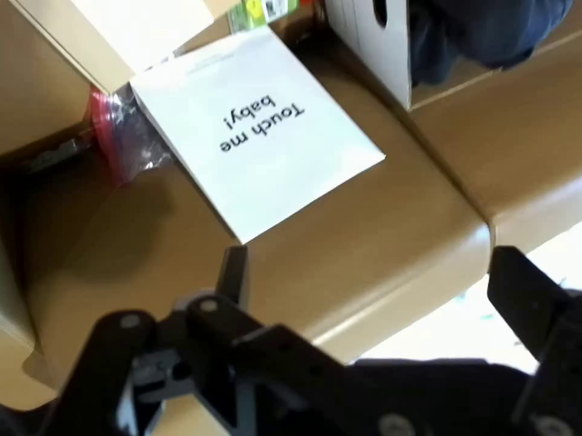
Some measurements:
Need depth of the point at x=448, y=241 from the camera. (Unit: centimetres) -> 56.1 cm
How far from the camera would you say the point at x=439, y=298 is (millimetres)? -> 602 mm
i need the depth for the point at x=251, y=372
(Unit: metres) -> 0.091 m
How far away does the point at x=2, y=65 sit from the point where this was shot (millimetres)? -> 588 mm
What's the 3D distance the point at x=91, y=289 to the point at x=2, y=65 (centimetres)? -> 32.1 cm
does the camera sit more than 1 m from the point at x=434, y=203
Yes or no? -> No
